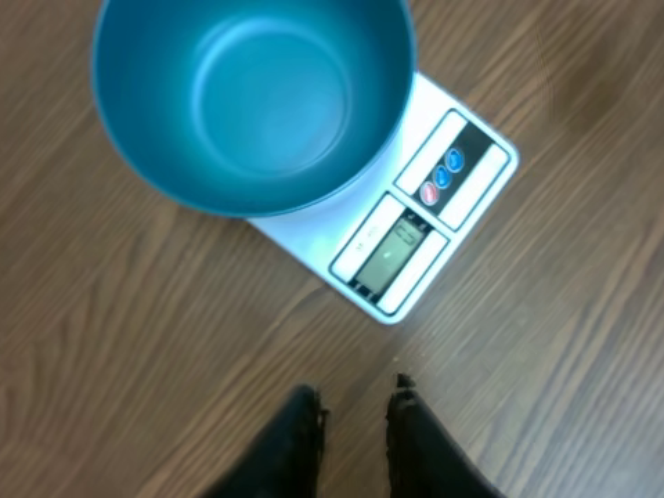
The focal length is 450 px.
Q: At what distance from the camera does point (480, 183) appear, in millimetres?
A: 304 mm
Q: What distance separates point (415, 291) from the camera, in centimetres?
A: 30.3 cm
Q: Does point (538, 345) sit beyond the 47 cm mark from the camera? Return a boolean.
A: false
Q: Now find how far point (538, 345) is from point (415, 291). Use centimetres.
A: 9.8 cm
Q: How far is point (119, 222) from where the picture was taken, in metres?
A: 0.339 m
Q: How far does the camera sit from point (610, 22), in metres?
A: 0.320 m
